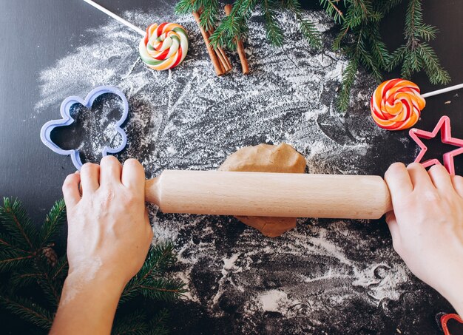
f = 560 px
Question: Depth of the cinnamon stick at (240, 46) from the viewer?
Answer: About 24.9 inches.

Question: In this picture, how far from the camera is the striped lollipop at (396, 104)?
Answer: About 24.3 inches.

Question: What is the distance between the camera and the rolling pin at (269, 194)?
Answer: About 21.5 inches.

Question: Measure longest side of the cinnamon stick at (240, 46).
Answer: About 3.2 inches.

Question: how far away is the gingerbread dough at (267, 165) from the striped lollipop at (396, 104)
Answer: About 6.3 inches.

